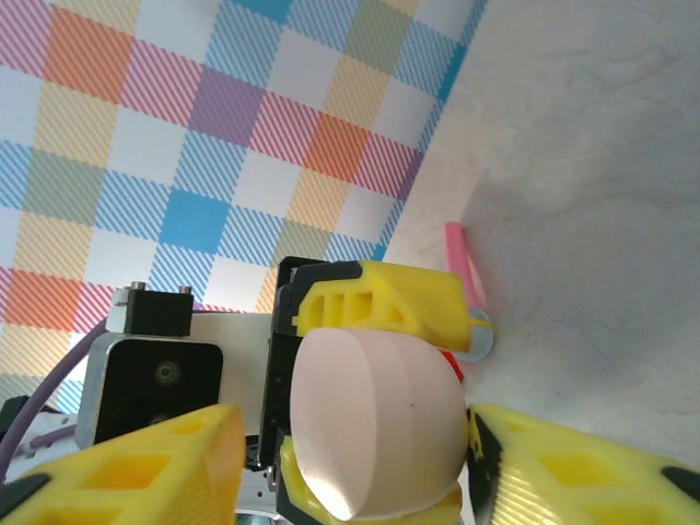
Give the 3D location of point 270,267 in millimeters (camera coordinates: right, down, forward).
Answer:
(-123, 6, 713)

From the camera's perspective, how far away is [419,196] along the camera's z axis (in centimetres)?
64.9

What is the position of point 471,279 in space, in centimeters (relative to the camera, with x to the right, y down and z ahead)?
(14.4, 1.7, 48.7)

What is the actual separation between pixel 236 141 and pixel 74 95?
208 millimetres

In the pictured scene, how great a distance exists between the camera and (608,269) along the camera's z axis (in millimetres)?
358

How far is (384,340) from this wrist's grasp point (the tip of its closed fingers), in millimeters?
20

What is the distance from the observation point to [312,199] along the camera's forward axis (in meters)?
0.69

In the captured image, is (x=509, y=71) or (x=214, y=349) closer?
(x=214, y=349)

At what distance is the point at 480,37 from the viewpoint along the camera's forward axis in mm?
598

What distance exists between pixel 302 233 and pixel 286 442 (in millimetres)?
578

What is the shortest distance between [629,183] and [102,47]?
1.998 ft

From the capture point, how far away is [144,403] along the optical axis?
0.463 feet

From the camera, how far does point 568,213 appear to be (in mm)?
406

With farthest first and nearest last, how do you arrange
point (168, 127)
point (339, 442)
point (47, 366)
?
point (47, 366) > point (168, 127) > point (339, 442)

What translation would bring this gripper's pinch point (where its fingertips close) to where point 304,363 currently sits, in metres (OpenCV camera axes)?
(-0.011, -0.010, 0.013)

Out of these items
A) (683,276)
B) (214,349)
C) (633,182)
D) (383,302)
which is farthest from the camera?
(633,182)

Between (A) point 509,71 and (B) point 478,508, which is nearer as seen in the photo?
(B) point 478,508

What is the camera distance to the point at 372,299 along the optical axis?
0.416 ft

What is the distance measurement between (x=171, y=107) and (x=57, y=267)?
0.928ft

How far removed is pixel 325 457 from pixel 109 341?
0.286ft

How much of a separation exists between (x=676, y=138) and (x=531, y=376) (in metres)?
0.23

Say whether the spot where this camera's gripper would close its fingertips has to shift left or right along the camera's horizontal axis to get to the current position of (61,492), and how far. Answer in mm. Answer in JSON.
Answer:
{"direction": "left", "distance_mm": 41}

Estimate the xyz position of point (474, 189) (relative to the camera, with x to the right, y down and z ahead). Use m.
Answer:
(0.162, -0.093, 0.538)

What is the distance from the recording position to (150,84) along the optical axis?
567 mm

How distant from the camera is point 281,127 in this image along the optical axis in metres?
0.64

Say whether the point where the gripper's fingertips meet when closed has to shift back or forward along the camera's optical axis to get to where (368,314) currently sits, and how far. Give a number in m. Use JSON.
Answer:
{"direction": "forward", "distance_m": 0.036}

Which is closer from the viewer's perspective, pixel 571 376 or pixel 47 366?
pixel 571 376
